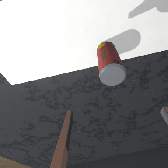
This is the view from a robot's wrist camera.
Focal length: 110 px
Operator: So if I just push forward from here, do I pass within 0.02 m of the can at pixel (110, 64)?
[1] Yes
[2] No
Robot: 1
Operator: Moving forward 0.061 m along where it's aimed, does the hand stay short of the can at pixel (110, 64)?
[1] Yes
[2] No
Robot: 1
